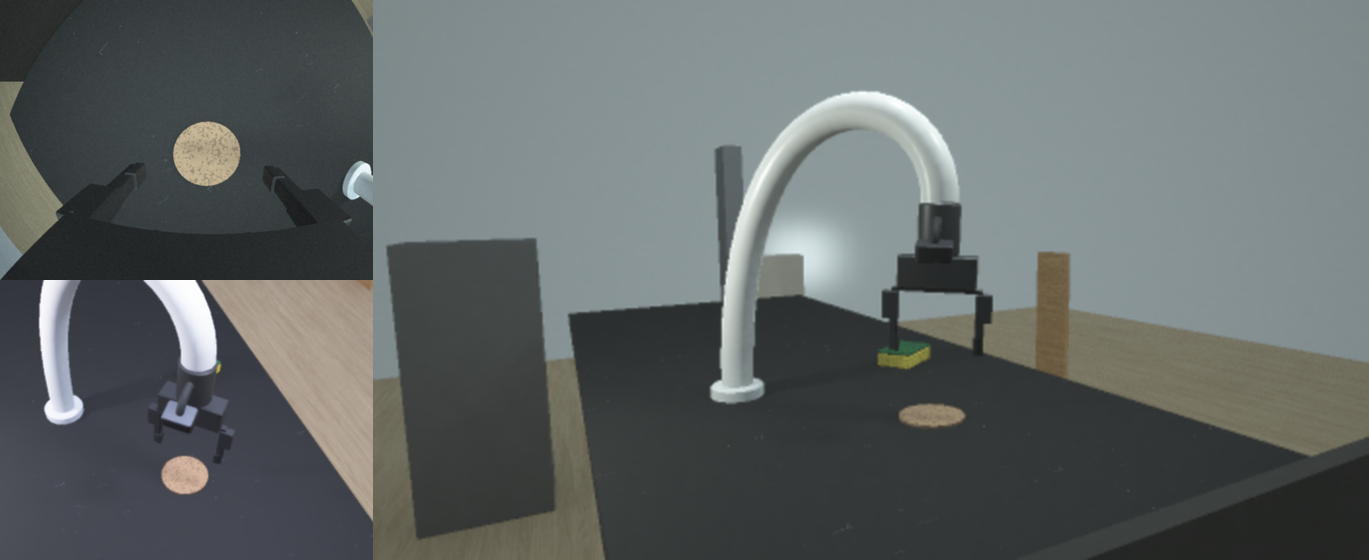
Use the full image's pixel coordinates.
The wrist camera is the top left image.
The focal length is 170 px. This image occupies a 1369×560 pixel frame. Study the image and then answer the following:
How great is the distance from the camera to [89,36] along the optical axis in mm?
229

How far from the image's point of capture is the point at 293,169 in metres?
0.254

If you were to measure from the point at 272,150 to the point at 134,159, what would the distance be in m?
0.222

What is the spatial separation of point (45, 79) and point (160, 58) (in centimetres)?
24.6

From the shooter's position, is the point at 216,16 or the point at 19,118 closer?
the point at 216,16

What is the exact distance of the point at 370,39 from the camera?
0.567ft

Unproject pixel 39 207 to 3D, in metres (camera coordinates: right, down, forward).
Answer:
(-1.702, 0.742, 1.361)

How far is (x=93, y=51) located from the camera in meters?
0.235

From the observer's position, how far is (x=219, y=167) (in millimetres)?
258

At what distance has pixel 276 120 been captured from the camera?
0.782 ft

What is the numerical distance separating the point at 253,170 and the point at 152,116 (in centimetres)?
17.9

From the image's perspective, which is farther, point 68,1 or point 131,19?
point 68,1

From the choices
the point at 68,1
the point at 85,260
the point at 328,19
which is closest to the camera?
the point at 85,260

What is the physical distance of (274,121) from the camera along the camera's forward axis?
9.42 inches

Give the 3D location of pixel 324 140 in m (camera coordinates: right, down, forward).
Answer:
(0.245, 0.001, 0.238)

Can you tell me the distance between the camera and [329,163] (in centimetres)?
24.6

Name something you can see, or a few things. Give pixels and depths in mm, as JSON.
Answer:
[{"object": "coaster", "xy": [207, 153], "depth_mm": 254}]

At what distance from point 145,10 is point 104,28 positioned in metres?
0.075
